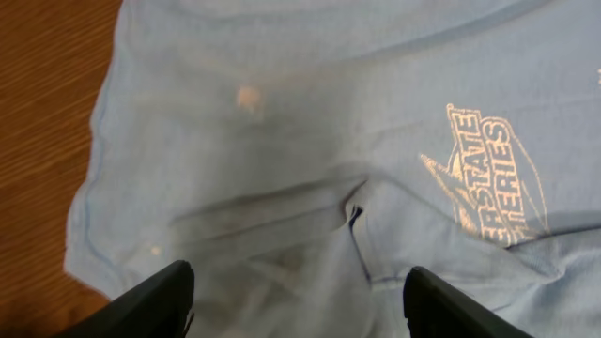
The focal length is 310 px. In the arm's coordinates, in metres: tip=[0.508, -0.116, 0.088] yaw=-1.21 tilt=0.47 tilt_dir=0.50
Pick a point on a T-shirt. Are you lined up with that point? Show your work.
T-shirt: pixel (297, 113)
Where the gripper would land: (310, 225)
Offset right in the picture ≈ -0.008 m
Offset up in the picture ≈ 0.069 m
Picture right, in the arm's axes = (cos(yaw), sin(yaw)) = (cos(-1.21), sin(-1.21)) = (0.353, -0.936)
Picture up, in the arm's axes = (-sin(yaw), cos(yaw)) = (0.936, 0.353)
Move = offset right × picture right + offset up × picture up = -0.008 × (0.353, -0.936) + 0.069 × (0.936, 0.353) = (0.062, 0.032) m
Target = tip + move = (0.508, -0.116) + (0.062, 0.032) = (0.570, -0.084) m
Distance to move = √(0.062² + 0.032²) = 0.070 m
Lined up (within 0.02 m)? 0.070 ≥ 0.02, so no
